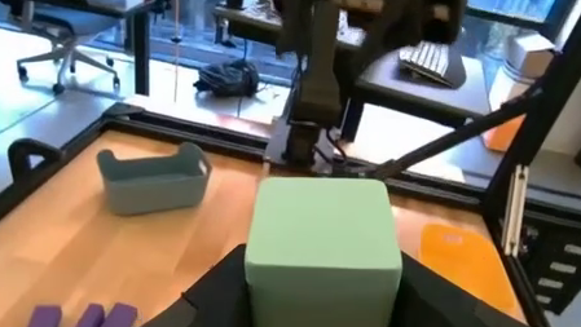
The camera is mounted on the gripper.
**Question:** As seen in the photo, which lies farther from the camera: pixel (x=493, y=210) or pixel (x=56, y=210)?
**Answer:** That would be pixel (x=493, y=210).

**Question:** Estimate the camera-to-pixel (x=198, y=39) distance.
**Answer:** Around 3.45m.

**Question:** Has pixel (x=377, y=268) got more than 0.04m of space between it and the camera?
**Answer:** yes

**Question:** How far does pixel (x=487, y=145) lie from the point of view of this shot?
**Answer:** That's 2.96m.

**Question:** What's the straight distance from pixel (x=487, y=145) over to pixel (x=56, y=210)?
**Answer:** Approximately 2.94m.

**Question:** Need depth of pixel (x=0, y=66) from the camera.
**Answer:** It's 2.93m away.

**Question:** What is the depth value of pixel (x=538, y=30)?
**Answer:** It's about 3.22m away.

